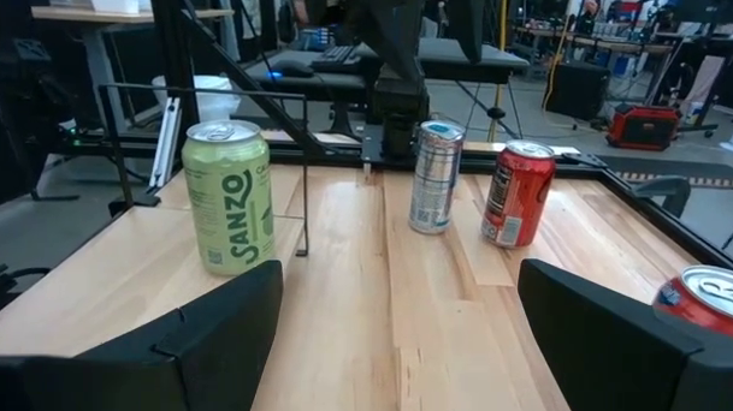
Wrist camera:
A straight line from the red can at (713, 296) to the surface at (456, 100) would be 367.1 centimetres long.
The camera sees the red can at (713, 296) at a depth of 22.5 centimetres.
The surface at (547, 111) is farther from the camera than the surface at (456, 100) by 81.6 centimetres.
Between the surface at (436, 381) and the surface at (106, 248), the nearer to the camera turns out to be the surface at (436, 381).
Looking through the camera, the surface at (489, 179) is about 66.9 centimetres away.
